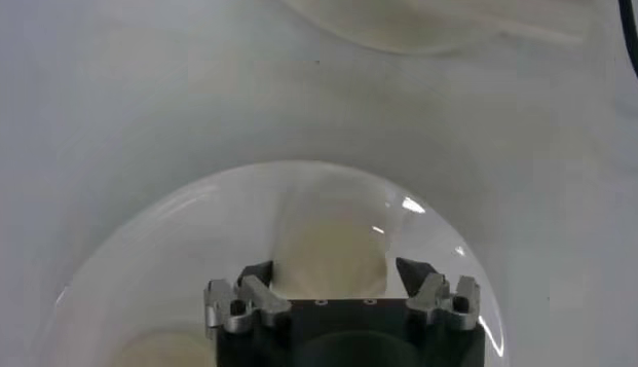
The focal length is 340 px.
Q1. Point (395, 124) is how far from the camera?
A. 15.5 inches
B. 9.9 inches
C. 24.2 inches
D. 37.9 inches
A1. B

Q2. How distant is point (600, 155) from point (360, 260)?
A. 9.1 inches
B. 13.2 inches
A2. A

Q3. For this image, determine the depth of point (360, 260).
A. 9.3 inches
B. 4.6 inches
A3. A

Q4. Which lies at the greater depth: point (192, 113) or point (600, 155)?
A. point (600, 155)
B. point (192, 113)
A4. A

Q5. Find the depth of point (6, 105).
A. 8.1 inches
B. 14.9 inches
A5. A

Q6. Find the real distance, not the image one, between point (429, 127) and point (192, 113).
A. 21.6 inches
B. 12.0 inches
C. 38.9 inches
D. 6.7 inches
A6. D

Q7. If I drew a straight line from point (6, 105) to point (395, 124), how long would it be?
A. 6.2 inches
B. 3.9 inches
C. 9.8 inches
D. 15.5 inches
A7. C

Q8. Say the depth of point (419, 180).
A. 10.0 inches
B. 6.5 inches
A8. A

